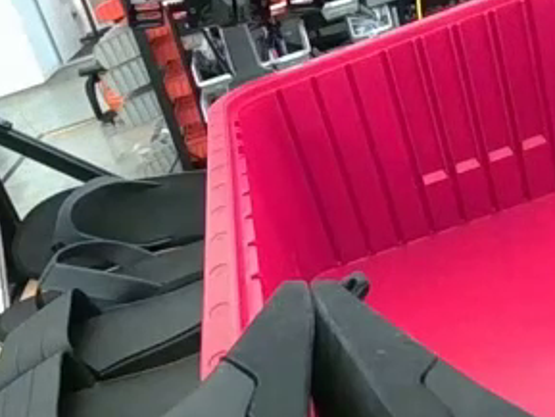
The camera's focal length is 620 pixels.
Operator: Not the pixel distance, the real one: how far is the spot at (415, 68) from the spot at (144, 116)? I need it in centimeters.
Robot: 275.9 centimeters
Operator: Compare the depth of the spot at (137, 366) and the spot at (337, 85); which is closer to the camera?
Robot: the spot at (337, 85)
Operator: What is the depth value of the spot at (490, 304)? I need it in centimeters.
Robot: 40.2 centimeters
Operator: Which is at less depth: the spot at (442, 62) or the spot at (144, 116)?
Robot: the spot at (442, 62)
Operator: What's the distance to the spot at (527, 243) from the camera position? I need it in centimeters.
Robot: 44.0 centimeters
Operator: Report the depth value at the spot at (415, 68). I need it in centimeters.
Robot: 43.5 centimeters
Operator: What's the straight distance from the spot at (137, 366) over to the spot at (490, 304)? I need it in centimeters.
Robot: 30.3 centimeters
